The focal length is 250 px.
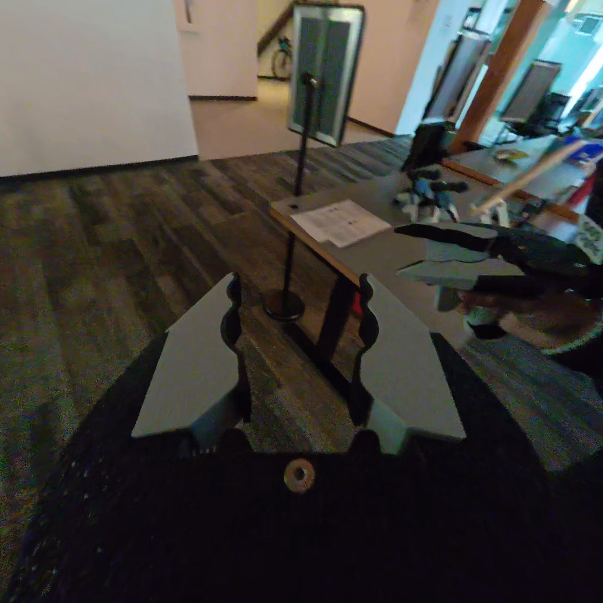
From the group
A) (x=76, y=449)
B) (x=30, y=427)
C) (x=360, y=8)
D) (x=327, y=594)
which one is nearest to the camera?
(x=327, y=594)

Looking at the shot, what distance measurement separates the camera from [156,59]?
7.036 ft

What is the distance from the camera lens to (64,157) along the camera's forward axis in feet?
7.124

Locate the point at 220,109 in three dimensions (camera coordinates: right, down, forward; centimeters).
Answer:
(-143.5, -341.3, 448.8)

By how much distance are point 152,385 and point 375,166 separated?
4.053 meters

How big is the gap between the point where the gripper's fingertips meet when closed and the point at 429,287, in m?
0.666

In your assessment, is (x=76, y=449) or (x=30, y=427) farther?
(x=30, y=427)

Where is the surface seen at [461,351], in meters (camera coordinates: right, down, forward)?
(0.938, 0.292, 1.485)

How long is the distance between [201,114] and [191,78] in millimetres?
1056

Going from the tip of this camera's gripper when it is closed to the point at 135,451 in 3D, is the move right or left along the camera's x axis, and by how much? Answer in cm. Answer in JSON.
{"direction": "left", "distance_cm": 3.8}

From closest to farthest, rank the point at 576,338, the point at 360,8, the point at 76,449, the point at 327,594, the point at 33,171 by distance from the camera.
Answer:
the point at 327,594
the point at 76,449
the point at 576,338
the point at 360,8
the point at 33,171

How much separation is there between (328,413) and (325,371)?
0.192 m

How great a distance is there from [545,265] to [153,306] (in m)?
1.598

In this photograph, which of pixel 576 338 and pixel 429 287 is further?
pixel 429 287

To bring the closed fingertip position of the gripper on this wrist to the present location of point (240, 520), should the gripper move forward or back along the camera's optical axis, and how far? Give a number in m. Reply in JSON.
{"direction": "back", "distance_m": 0.109}

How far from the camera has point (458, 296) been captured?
246mm

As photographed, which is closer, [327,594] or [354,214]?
[327,594]

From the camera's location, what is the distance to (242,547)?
0.041 meters

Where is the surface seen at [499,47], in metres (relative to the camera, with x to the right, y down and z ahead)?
(1.534, -1.970, 1.963)

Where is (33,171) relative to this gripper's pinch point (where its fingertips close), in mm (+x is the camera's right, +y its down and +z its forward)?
(-2234, -1069, 1953)

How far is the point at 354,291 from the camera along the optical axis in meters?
0.882

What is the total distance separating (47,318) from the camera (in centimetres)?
129.1

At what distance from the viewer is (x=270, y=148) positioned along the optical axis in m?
3.451

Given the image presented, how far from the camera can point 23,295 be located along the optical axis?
4.475ft

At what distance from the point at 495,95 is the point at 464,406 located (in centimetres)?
307.9

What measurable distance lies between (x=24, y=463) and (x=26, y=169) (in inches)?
94.69

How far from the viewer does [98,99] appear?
2080 millimetres
